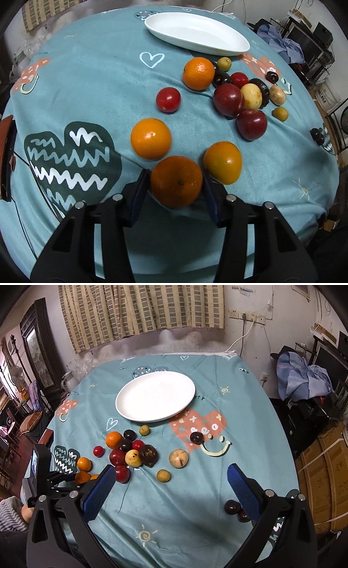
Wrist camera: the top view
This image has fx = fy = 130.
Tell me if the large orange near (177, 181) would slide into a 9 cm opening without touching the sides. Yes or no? Yes.
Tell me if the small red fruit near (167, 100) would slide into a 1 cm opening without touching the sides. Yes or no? No.
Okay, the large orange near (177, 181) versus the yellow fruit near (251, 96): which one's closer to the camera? The closer one is the large orange.
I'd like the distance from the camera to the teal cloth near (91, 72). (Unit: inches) Roughly 6.6 in.
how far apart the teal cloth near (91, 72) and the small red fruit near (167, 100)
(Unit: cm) Straight line: 14.6 cm.
